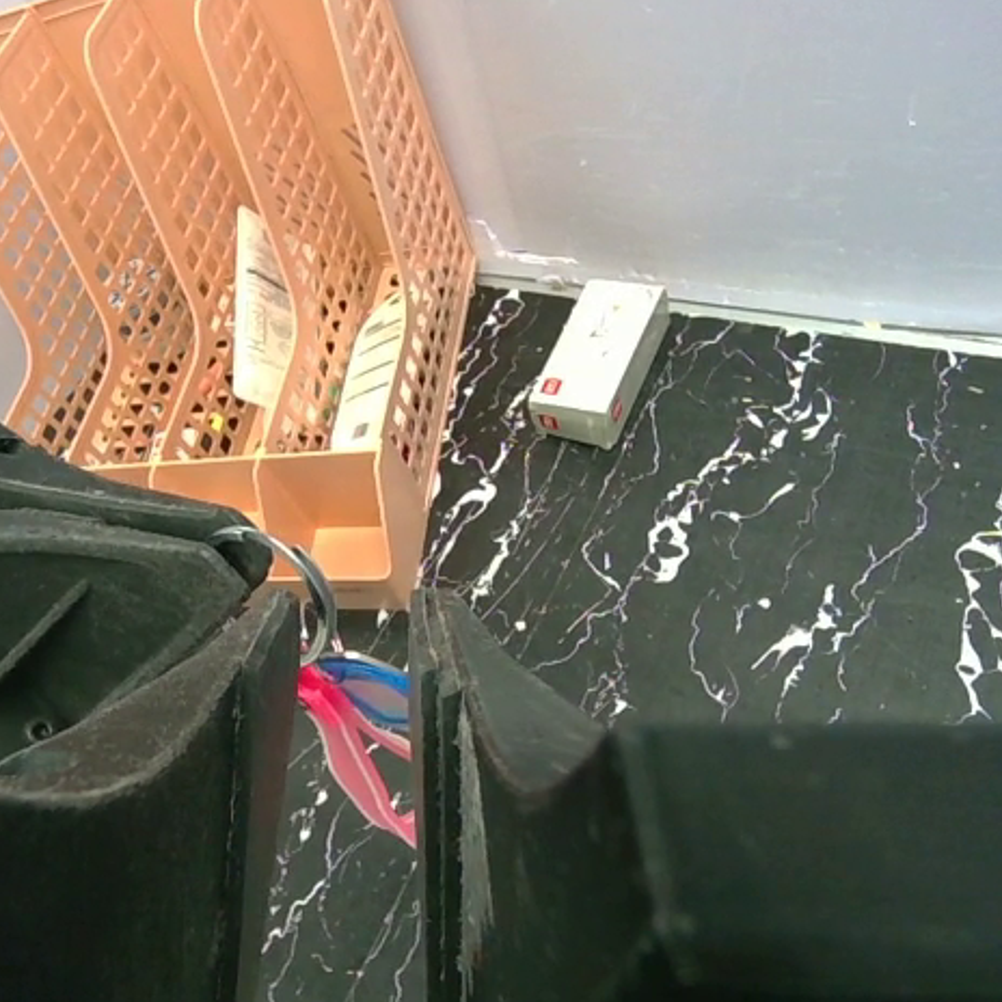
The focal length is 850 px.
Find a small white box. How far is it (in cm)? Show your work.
Position in the image: (586, 389)
Endpoints: (565, 437), (632, 284)
Span in the image = √((632 - 565)² + (437 - 284)²) = 167 px
Real span ≈ 11.6 cm
Depth = focal length · real span / span in the image = 850 · 11.6 / 167 = 59.0 cm
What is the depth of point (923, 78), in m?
0.426
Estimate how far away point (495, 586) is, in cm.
52.8
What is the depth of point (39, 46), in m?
0.577
